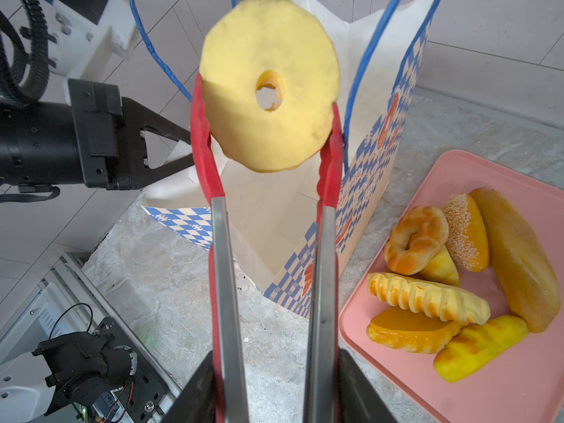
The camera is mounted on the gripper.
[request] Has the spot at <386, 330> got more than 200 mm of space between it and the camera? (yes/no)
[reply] yes
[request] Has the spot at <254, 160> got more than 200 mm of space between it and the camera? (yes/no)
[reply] no
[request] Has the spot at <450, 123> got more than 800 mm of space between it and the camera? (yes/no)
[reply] no
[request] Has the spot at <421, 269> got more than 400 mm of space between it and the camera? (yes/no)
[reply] no
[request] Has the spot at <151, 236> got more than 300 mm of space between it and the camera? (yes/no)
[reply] yes
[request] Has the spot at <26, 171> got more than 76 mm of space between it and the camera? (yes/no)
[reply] yes
